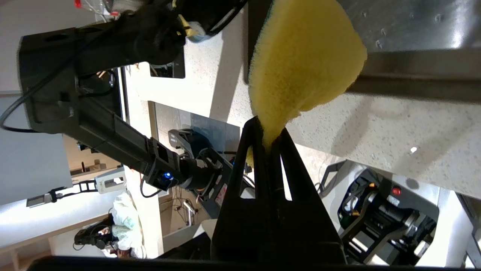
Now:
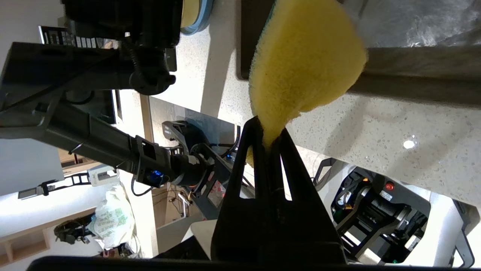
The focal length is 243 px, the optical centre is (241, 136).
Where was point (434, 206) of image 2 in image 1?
[443, 210]
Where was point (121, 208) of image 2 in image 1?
[129, 216]
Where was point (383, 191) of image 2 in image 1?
[390, 195]
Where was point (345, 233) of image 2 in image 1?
[353, 239]
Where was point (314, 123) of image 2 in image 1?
[320, 123]
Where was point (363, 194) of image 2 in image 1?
[370, 199]
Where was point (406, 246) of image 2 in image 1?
[416, 252]
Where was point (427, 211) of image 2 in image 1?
[435, 215]
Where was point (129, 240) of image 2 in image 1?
[135, 248]
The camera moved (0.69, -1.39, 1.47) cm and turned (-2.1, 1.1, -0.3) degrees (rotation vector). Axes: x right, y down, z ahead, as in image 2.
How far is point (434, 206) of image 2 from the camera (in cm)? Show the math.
Match in image 1: (443, 210)
Lens distortion: too large to triangulate
Estimated depth: about 80.2 cm
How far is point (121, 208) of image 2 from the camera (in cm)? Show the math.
Match in image 1: (129, 216)
Lens distortion: small
Corrected for the turn = (129, 216) rotated by (2.1, -1.1, 0.3) degrees = (124, 206)
Disparity in x = 124 - 121 = 3 px, too small to triangulate
Estimated depth: about 169.0 cm
